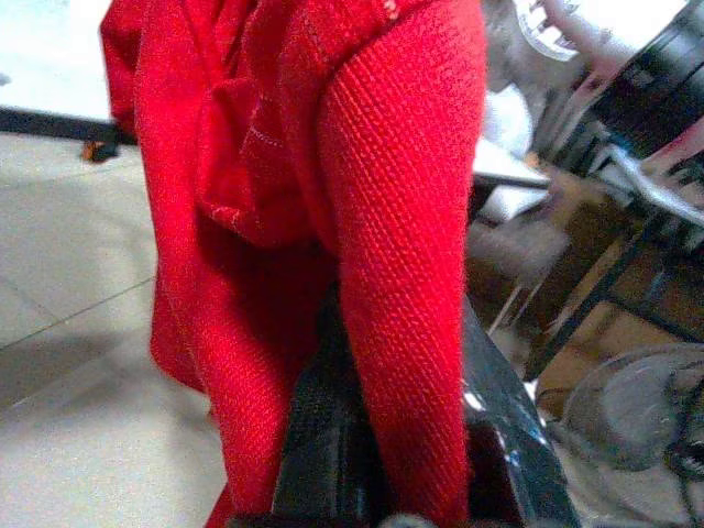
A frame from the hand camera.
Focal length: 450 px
### Okay, pixel x=232, y=202 versus pixel x=230, y=460: which one's closer to the camera?
Of pixel x=232, y=202 and pixel x=230, y=460, the one in front from the camera's view is pixel x=230, y=460.

### Okay, pixel x=334, y=228 versus pixel x=118, y=488: which one's closer to the camera?
Of pixel x=334, y=228 and pixel x=118, y=488, the one in front from the camera's view is pixel x=334, y=228.

### How far into the scene is pixel x=427, y=389, counting from the camera? A rough figure will do.
Looking through the camera, pixel x=427, y=389 is about 2 in away.

### Determine whether pixel x=514, y=411 is positioned at a distance of less than 5 in from the camera. Yes or no?
Yes

